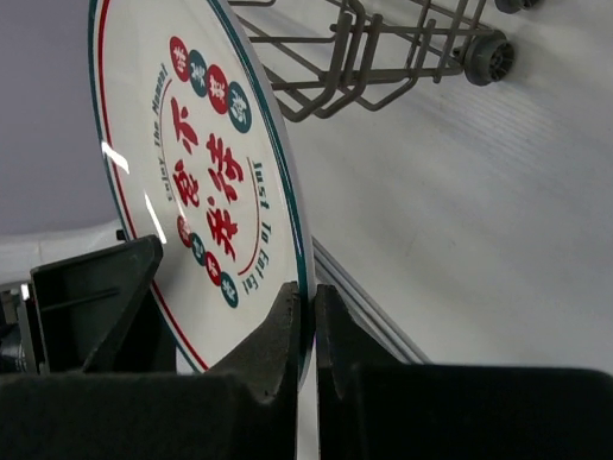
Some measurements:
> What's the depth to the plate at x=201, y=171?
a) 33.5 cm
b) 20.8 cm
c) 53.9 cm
b
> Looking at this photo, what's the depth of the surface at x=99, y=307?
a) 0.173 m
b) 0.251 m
b
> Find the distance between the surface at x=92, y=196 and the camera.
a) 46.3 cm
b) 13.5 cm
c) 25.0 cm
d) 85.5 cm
d
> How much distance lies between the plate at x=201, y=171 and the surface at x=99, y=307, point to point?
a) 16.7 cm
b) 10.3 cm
b
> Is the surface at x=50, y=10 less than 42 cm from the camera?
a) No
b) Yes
a
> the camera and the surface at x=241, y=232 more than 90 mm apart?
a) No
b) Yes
b
